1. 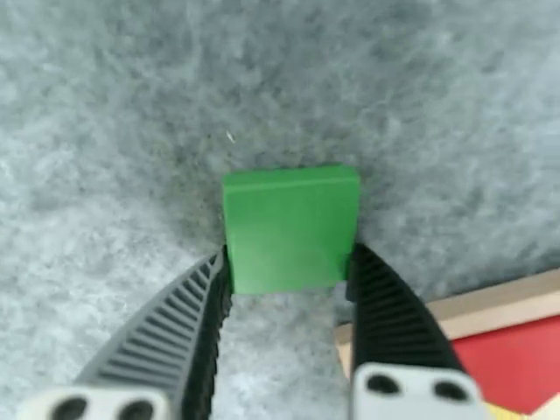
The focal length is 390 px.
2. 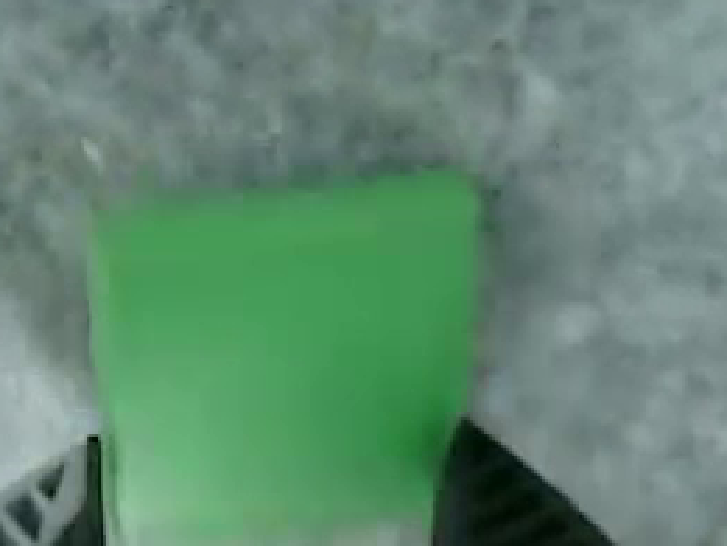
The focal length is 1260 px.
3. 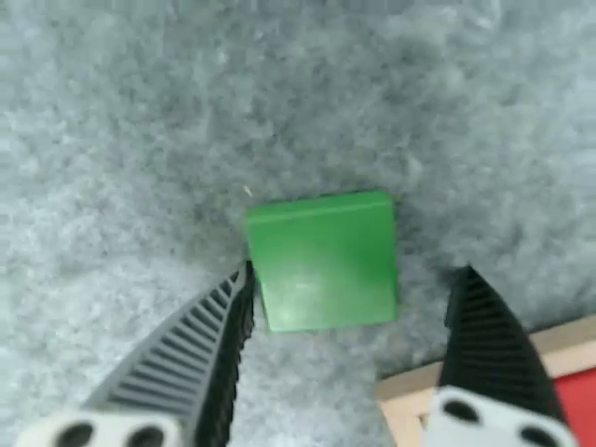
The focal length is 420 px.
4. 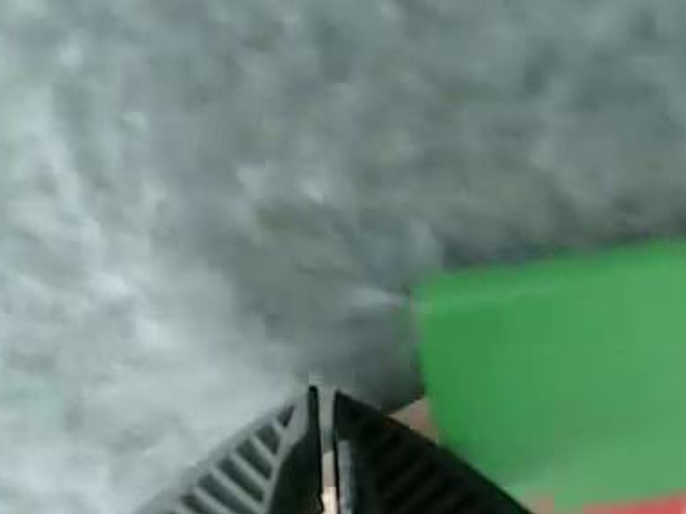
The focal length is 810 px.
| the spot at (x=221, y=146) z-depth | 10.2 centimetres |
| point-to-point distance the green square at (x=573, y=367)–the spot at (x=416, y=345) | 2.2 centimetres |
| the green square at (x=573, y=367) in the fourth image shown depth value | 10.7 centimetres |
